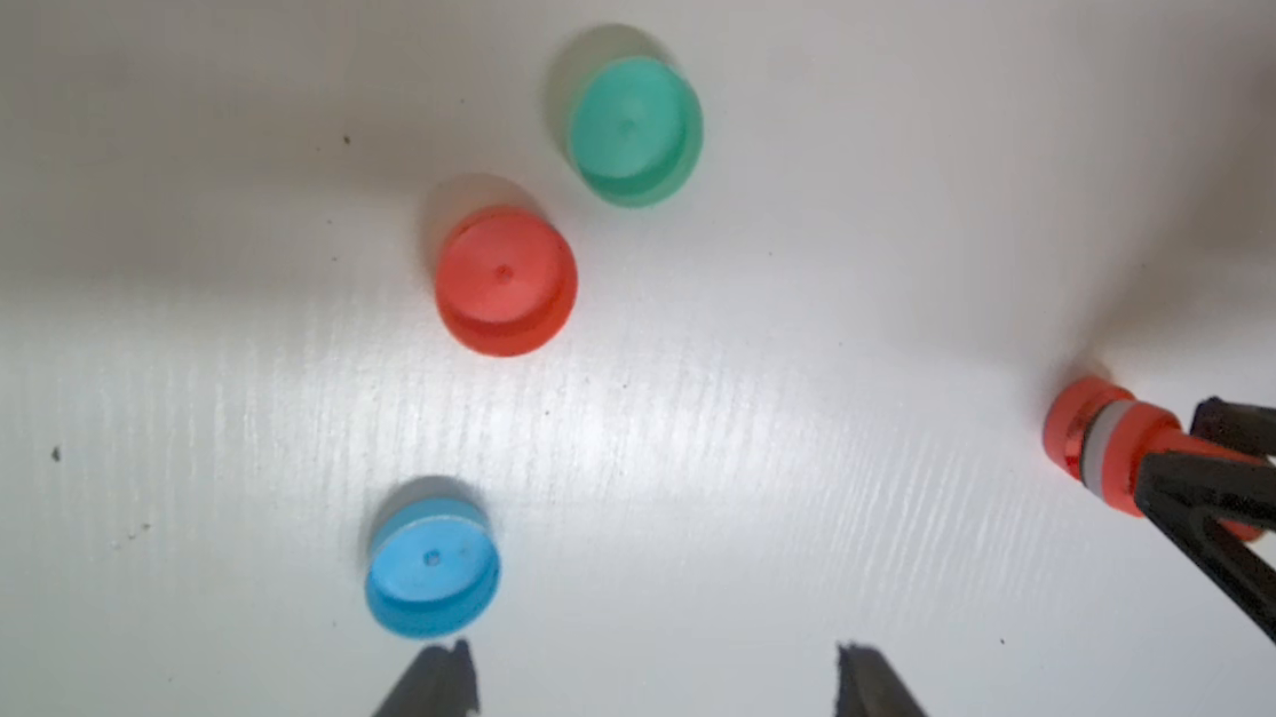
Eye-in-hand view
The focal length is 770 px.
Going by the picture alone, is the red cap located at (x=507, y=272) up or down from the blue cap located at (x=438, y=567)? One word.
up
Based on the image, is the green cap located at (x=636, y=116) more than 1.3 cm across?
Yep
in the photo, does the green cap located at (x=636, y=116) have to go down or up to get to the blue cap located at (x=438, y=567)?
down
To bring the green cap located at (x=636, y=116) to the blue cap located at (x=438, y=567), is the motion to the right or to the left in the image?
left
